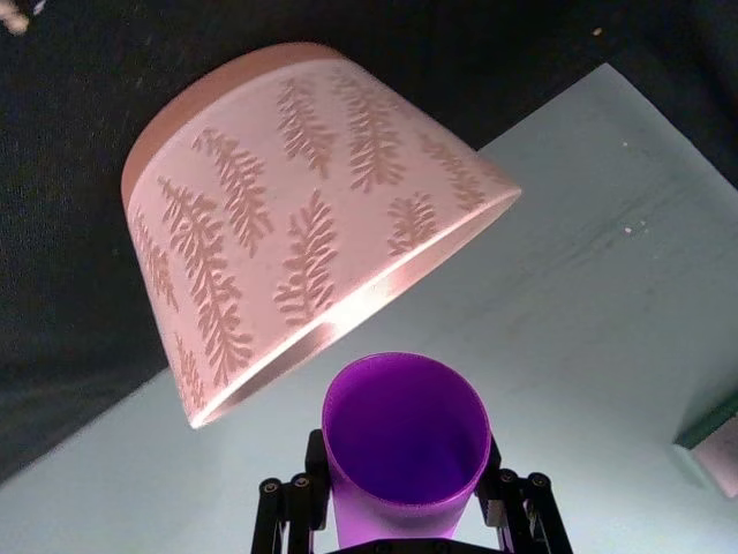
Input: In this picture, how far from the camera is the surface at (584,39)? Measure in mm.
Output: 321 millimetres
Input: Which of the cup at (403,434) and the surface at (269,140) is at the front, depth-wise?
Output: The surface at (269,140)
Input: From the camera's point of view, how much farther is the surface at (61,343) than the surface at (130,100)? Measure in mm.
Output: 110 millimetres
Input: I'd like the distance from the camera to the surface at (601,302). Measure in mm.
Output: 710 millimetres
Input: How far from the camera would you say the surface at (517,419) is? Measure in mm.
Output: 693 millimetres
Input: How far does the surface at (496,142) lie from the point of view of this shot? Measure in mm.
Output: 743 millimetres
Input: Any idea how far the surface at (584,39) is from the cup at (403,434)? Measure in mm.
Output: 308 millimetres
